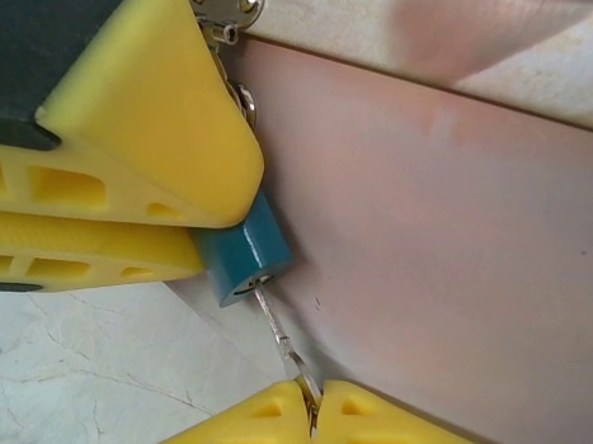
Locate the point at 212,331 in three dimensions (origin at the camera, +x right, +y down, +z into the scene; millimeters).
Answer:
(-39, 52, 235)

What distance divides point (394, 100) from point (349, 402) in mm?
50

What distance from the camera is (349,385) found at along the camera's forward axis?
89mm

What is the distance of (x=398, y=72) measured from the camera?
0.248 ft

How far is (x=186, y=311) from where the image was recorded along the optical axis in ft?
0.81

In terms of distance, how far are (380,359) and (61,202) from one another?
57 millimetres

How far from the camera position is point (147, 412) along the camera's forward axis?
210 mm

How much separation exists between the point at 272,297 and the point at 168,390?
140 millimetres

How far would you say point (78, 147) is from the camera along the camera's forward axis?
61 mm

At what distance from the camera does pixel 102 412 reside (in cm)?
21.5

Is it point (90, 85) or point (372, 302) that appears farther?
point (372, 302)

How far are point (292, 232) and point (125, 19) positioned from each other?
4.7 cm

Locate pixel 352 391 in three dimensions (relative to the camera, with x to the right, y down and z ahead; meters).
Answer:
(0.010, 0.029, 0.085)

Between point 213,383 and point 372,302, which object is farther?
point 213,383

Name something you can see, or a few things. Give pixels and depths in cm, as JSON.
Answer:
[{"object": "tiny teal-blue padlock", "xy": [246, 254], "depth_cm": 8.9}, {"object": "thin metal key", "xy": [282, 343], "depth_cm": 9.4}]

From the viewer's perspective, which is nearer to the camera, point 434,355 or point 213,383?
point 434,355

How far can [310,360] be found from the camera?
9.3cm

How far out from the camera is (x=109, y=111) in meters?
0.06
